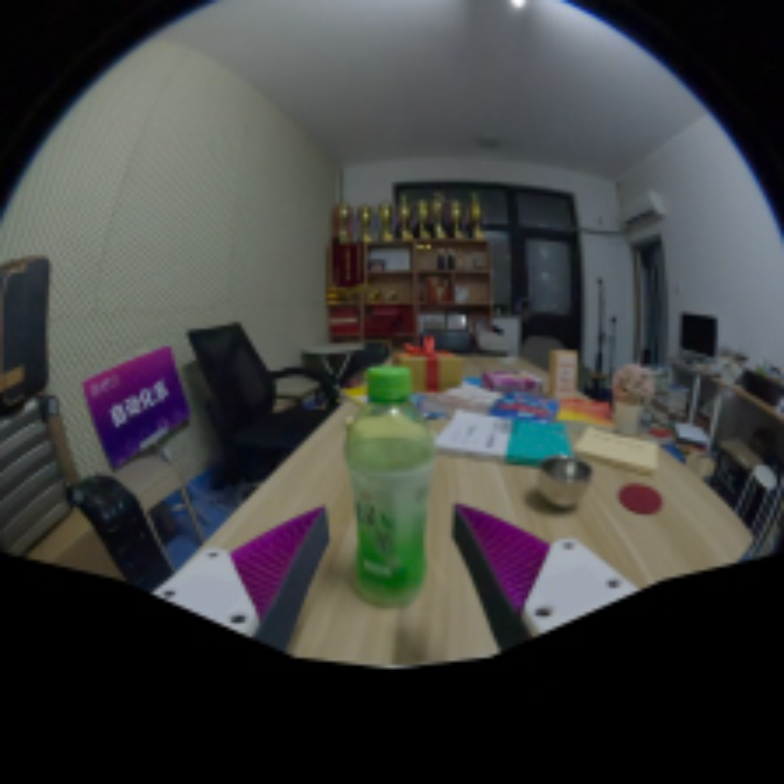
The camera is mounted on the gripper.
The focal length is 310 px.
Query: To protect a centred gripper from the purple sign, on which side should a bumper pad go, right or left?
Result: Left.
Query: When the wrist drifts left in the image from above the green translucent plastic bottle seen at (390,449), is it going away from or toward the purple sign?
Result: Toward.
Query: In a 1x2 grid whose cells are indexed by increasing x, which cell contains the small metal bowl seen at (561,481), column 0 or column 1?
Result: Column 1.
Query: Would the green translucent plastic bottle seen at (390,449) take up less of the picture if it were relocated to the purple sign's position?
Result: Yes.
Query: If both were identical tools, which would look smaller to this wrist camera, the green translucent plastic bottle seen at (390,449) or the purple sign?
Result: The purple sign.
